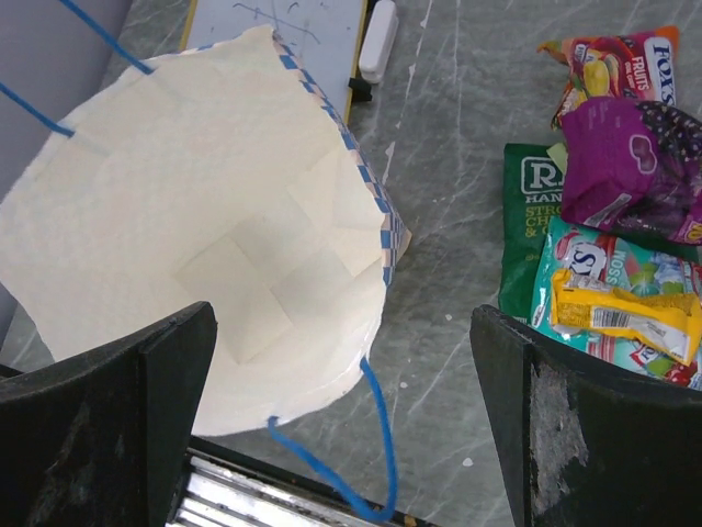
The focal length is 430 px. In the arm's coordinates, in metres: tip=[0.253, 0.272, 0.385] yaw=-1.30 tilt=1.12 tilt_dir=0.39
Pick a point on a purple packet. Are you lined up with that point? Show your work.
Purple packet: at (634, 150)
Where the gripper would land if it went straight down: (433, 344)
Offset right in the image ≈ 0.199 m
Offset up in the image ≈ 0.170 m
Image right, in the arm's axes = (cos(yaw), sin(yaw)) = (cos(-1.30), sin(-1.30)) = (0.267, -0.964)
Image up, in the arm's axes = (-sin(yaw), cos(yaw)) = (0.964, 0.267)
Move = offset right × image right + offset up × image up = 0.199 × (0.267, -0.964) + 0.170 × (0.964, 0.267) = (0.217, -0.146) m
Goal = tip + move = (0.253, 0.272) + (0.217, -0.146) = (0.470, 0.126) m
Distance to move = √(0.217² + (-0.146)²) = 0.262 m
Lined up (within 0.02 m)? 0.262 ≥ 0.02, so no
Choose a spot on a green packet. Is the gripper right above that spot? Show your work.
Green packet: at (532, 180)
Where the gripper would land if it went straight down: (433, 344)
Offset right in the image ≈ 0.122 m
Offset up in the image ≈ 0.183 m
Image right, in the arm's axes = (cos(yaw), sin(yaw)) = (cos(-1.30), sin(-1.30)) = (0.267, -0.964)
Image up, in the arm's axes = (-sin(yaw), cos(yaw)) = (0.964, 0.267)
Move = offset right × image right + offset up × image up = 0.122 × (0.267, -0.964) + 0.183 × (0.964, 0.267) = (0.209, -0.069) m
Goal = tip + move = (0.253, 0.272) + (0.209, -0.069) = (0.462, 0.203) m
Distance to move = √(0.209² + (-0.069)²) = 0.220 m
Lined up (within 0.02 m)? 0.220 ≥ 0.02, so no
